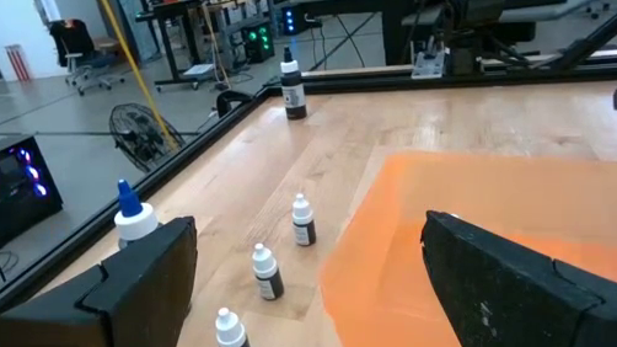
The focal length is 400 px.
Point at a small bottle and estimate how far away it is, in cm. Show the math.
Position in the image: (264, 262)
Endpoints: (259, 244), (274, 299)
Size in the image = √((274 - 259)² + (299 - 244)²) = 57 px
Physical size ≈ 4.6 cm
Depth = focal length × physical size / size in the image = 400 × 4.6 / 57 = 32.3 cm
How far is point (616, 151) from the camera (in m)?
0.412
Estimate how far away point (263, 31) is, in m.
4.828
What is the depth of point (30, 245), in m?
2.053
